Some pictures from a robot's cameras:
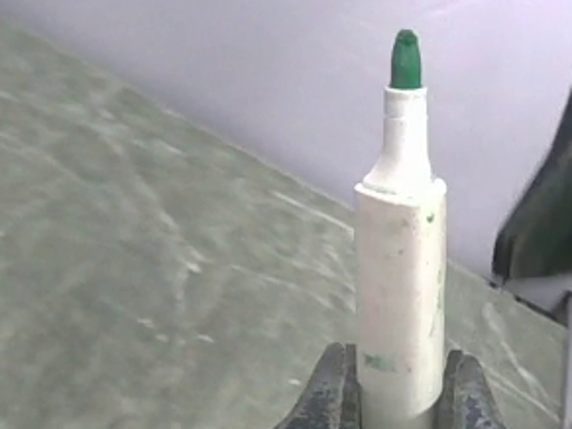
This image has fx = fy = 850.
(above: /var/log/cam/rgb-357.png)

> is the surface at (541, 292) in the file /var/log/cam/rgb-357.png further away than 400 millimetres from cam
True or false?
True.
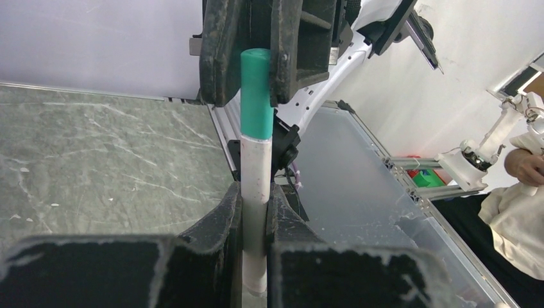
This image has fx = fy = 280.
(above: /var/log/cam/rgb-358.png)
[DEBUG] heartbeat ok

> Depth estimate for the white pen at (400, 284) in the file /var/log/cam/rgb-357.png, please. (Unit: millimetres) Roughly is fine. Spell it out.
One hundred eight millimetres.
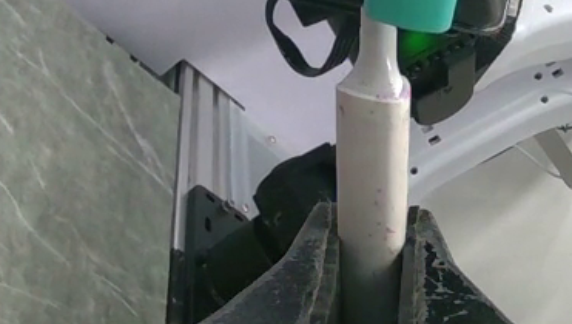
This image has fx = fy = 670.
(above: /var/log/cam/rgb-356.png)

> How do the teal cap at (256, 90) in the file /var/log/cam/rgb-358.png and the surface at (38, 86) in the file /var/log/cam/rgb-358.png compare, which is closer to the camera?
The teal cap at (256, 90) in the file /var/log/cam/rgb-358.png.
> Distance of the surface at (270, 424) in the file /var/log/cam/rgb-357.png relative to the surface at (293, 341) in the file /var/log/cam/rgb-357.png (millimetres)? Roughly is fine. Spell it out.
Eighty-nine millimetres.
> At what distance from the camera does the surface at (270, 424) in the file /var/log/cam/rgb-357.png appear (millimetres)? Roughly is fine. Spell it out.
Five hundred fifty-five millimetres.
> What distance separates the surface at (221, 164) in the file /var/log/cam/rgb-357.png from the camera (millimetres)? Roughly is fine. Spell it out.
Seven hundred ninety-four millimetres.
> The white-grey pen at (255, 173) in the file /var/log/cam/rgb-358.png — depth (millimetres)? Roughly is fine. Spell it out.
One hundred seven millimetres.
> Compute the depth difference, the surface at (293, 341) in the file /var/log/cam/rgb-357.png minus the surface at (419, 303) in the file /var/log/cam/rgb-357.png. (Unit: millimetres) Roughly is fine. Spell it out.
Five hundred twenty-four millimetres.
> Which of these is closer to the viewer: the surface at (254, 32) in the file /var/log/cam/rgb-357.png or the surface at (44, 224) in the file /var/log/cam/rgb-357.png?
The surface at (44, 224) in the file /var/log/cam/rgb-357.png.
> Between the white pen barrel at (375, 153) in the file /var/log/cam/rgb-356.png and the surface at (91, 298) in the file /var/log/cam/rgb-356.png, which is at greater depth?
The surface at (91, 298) in the file /var/log/cam/rgb-356.png.
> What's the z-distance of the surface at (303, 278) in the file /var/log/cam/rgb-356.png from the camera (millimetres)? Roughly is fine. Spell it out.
One hundred one millimetres.
